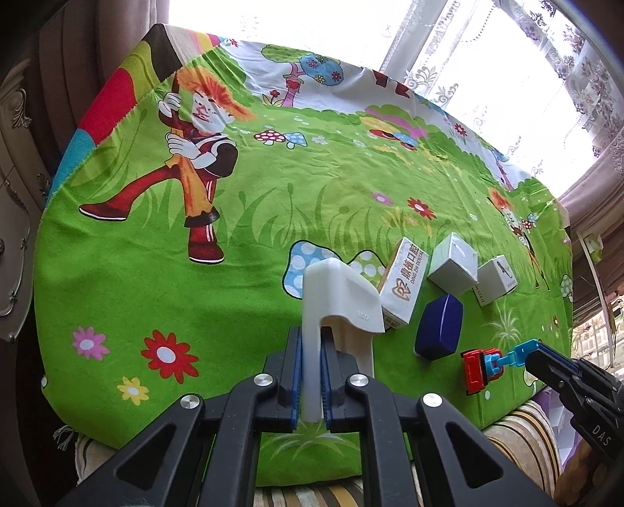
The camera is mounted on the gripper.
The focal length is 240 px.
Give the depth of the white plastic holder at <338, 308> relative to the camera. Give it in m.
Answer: 0.11 m
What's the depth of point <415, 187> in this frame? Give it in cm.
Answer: 29 cm
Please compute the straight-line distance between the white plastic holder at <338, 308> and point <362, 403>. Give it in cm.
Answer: 5 cm
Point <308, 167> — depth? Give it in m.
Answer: 0.24 m
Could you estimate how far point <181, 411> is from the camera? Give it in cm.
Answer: 6 cm
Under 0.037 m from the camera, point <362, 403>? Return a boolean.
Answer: false
